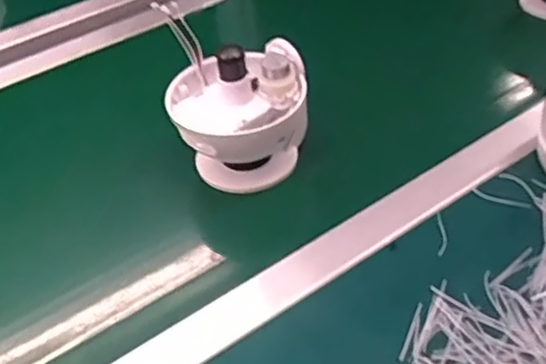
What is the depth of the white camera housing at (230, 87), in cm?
55.6
